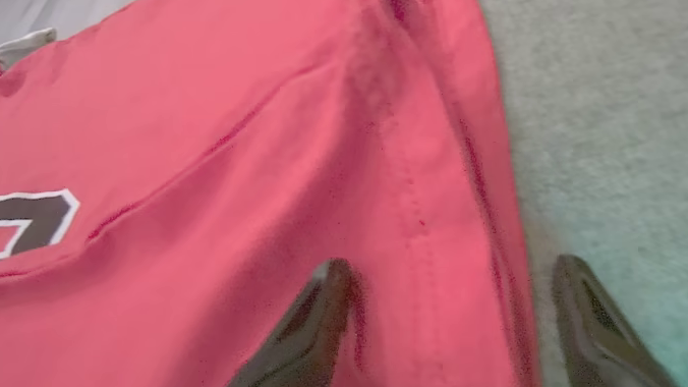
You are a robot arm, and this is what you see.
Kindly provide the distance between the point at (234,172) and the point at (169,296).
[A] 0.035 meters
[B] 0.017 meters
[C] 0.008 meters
A
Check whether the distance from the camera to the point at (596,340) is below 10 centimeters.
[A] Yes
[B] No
A
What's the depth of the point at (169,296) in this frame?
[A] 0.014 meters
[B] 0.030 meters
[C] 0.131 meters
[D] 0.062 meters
C
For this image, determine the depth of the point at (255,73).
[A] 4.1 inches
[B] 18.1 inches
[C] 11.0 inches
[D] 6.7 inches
D
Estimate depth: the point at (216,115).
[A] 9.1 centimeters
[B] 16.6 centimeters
B
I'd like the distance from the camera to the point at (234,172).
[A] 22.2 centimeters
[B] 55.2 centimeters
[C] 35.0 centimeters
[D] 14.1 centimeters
D
